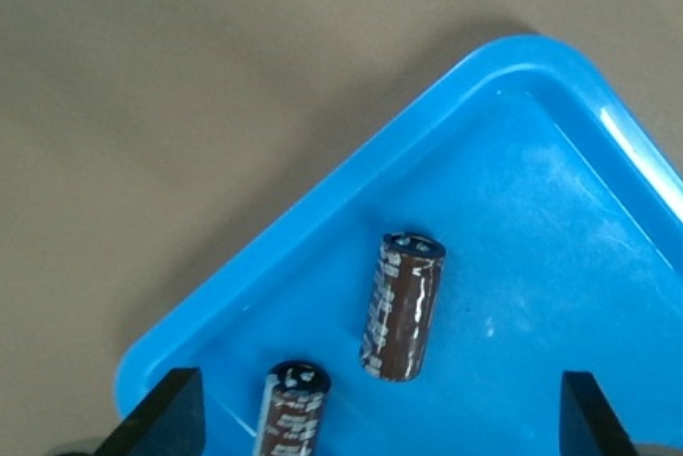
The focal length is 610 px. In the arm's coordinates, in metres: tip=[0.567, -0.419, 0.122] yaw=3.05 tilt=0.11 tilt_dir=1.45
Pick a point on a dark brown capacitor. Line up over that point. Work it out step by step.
Dark brown capacitor: at (409, 265)
Spot straight below the gripper: (396, 276)
Offset right in the image ≈ 0.006 m
Offset up in the image ≈ 0.005 m
Image right, in the arm's axes = (cos(yaw), sin(yaw)) = (cos(3.05), sin(3.05)) = (-0.996, 0.091)
Image up, in the arm's axes = (-sin(yaw), cos(yaw)) = (-0.091, -0.996)
Move = offset right · image right + offset up · image up = 0.006 · (-0.996, 0.091) + 0.005 · (-0.091, -0.996) = (-0.006, -0.004) m
New position = tip + move = (0.567, -0.419) + (-0.006, -0.004) = (0.561, -0.423) m
Length of the move = √((-0.006)² + (-0.004)²) = 0.007 m
Lined up before the move (within 0.02 m)? 0.007 < 0.02, so yes
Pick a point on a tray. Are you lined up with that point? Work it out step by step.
Tray: at (591, 265)
Spot straight below the gripper: (396, 276)
Offset right in the image ≈ 0.091 m
Offset up in the image ≈ -0.007 m
Image right, in the arm's axes = (cos(yaw), sin(yaw)) = (cos(3.05), sin(3.05)) = (-0.996, 0.091)
Image up, in the arm's axes = (-sin(yaw), cos(yaw)) = (-0.091, -0.996)
Move = offset right · image right + offset up · image up = 0.091 · (-0.996, 0.091) + (-0.007) · (-0.091, -0.996) = (-0.090, 0.015) m
New position = tip + move = (0.567, -0.419) + (-0.090, 0.015) = (0.477, -0.404) m
Length of the move = √((-0.090)² + 0.015²) = 0.091 m
Lined up (within 0.02 m)? 0.091 ≥ 0.02, so no
